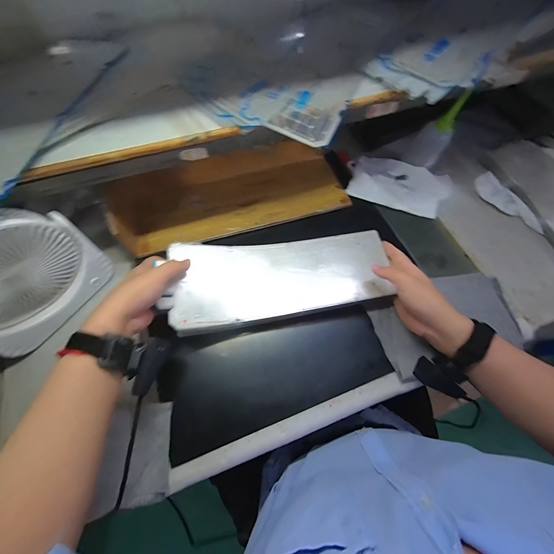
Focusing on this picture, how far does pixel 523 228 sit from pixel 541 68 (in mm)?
426

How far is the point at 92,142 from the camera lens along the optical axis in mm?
327

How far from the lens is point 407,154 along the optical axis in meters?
0.625

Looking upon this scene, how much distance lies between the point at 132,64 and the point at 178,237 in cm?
26.5

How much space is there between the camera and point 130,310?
0.318 metres

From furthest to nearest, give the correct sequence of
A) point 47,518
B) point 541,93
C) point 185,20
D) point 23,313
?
point 541,93 > point 185,20 > point 23,313 > point 47,518

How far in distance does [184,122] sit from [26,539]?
43.7 centimetres

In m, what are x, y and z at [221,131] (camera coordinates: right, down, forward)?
(-0.074, -0.193, 0.349)

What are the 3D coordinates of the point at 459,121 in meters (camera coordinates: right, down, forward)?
(0.484, -0.413, 0.699)

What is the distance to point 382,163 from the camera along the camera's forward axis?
625mm

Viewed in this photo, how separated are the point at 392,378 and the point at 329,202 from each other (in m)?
0.352

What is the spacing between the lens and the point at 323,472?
355 millimetres

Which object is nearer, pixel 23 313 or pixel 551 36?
pixel 23 313

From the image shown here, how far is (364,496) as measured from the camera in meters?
0.269

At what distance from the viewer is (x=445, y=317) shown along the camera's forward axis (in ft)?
1.178

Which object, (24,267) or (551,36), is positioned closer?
(24,267)

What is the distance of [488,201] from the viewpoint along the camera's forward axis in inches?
22.85

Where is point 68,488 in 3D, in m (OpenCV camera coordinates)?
(-0.182, 0.184, 0.229)

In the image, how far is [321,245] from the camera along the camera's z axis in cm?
46.1

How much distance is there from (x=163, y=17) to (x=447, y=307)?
0.652 metres

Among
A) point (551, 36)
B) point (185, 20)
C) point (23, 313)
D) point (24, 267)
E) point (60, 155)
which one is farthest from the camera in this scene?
point (551, 36)

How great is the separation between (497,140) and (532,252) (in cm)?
33.7

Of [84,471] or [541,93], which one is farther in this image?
[541,93]
